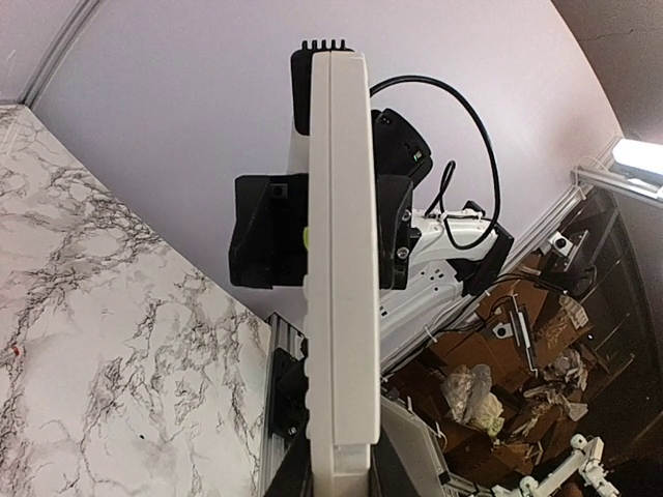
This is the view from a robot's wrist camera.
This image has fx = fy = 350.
From where the picture was taken, the raised remote control seen at (337, 259) is about 7.2 centimetres away.
The range from the camera to pixel (197, 52) is 52.9 centimetres.
The 3D distance between pixel (501, 113) and pixel (514, 370) comes to 259.9 centimetres.
From the lens, pixel (531, 410) is about 270.6 centimetres away.
Pixel (490, 49) is at a depth of 56.9 centimetres.
As far as I can tell, pixel (514, 370) is 258.6 centimetres from the camera.
Pixel (315, 262) and pixel (172, 76) differ in depth, and the closer of them is pixel (315, 262).
The camera is separated from pixel (501, 113) by 61.9 centimetres.
